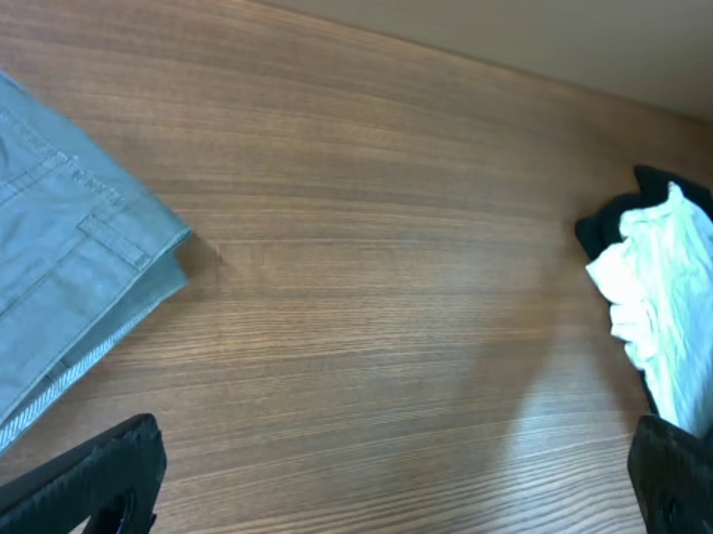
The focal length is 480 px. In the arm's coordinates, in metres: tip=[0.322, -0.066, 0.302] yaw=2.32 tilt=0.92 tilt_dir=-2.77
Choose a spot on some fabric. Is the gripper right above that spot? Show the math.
Fabric: pixel (54, 238)
Spot straight below the gripper: (212, 451)
Offset right in the picture: about -0.118 m
Offset up in the picture: about 0.122 m
Picture right, in the arm's axes = (cos(yaw), sin(yaw)) = (cos(2.32), sin(2.32)) = (-0.681, 0.732)
Picture up, in the arm's axes = (-sin(yaw), cos(yaw)) = (-0.732, -0.681)
Move = offset right * picture right + offset up * picture up = -0.118 * (-0.681, 0.732) + 0.122 * (-0.732, -0.681) = (-0.009, -0.169) m
Target = tip + move = (0.322, -0.066) + (-0.009, -0.169) = (0.313, -0.235) m
Distance to move = sqrt((-0.009)^2 + (-0.169)^2) = 0.169 m
Lined up (within 0.02 m)? 0.169 >= 0.02, so no
